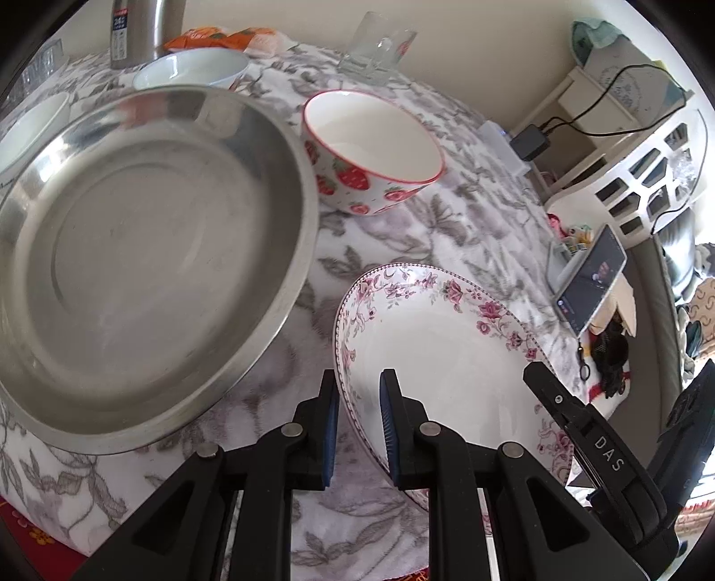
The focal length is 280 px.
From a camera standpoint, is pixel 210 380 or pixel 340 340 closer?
pixel 210 380

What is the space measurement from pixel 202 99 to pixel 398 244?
19.4cm

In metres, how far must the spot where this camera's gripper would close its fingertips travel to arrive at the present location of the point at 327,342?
0.04

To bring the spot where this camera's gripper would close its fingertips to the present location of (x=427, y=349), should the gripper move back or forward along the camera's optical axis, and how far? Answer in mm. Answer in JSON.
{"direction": "forward", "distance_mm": 45}

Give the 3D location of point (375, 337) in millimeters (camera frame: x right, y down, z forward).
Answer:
(11, 17, 156)

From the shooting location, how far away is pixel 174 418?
76 millimetres

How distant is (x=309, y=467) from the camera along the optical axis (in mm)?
66

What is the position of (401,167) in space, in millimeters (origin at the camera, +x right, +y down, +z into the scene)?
(42, -128, 226)

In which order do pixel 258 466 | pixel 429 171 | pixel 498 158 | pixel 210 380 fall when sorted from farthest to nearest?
pixel 498 158 → pixel 429 171 → pixel 210 380 → pixel 258 466

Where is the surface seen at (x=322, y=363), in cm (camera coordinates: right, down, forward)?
(-2.0, 3.4, 16.3)

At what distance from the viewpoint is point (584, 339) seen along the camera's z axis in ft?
1.08

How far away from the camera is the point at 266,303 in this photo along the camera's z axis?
10.9cm

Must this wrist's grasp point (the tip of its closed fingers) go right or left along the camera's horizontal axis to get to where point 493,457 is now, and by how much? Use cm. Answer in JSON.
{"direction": "right", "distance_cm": 4.3}

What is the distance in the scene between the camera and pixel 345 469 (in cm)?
14.7

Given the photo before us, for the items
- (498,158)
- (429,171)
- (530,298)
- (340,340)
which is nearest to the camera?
(340,340)

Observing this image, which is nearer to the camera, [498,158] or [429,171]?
[429,171]

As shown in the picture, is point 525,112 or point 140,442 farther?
point 525,112

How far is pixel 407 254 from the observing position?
0.22m

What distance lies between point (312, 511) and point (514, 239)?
0.34 meters

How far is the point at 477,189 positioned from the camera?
11.71 inches

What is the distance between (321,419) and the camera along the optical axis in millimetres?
85

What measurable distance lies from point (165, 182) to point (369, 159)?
18.4 cm

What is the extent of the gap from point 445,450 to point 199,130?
230 mm

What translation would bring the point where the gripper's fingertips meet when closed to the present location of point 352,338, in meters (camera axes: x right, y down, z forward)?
(-0.002, -0.020, 0.005)

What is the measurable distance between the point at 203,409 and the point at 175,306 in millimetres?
64

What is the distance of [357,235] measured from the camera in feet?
0.67

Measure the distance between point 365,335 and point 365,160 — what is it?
17.8 centimetres
